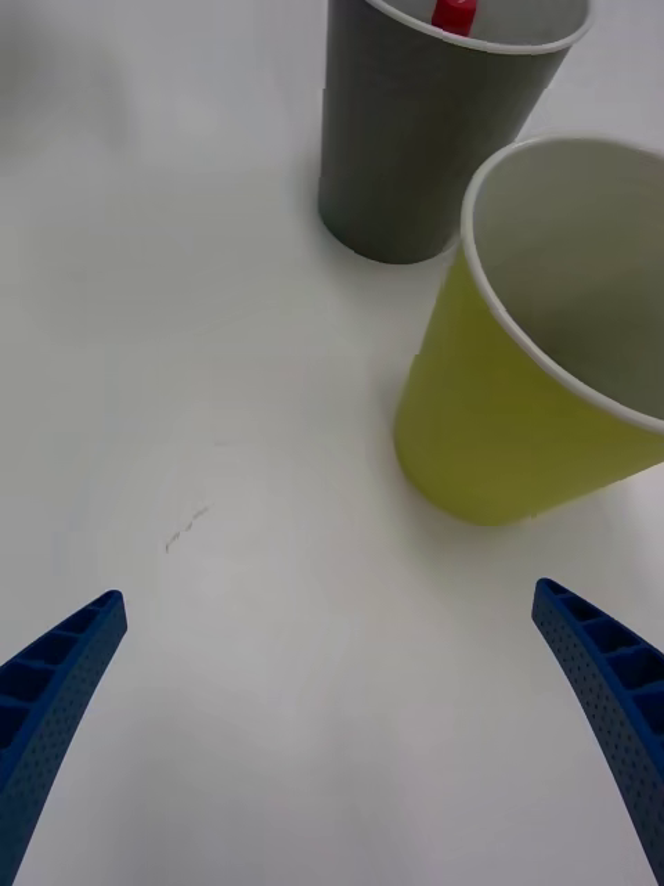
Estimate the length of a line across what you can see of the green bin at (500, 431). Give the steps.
Physical size ~ 25.1 cm
Opposite edges: (529, 141), (529, 517)
Size in the image = 517 - 141 = 376 px
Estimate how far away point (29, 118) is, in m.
0.542
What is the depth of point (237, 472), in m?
0.436
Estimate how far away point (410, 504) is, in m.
0.455
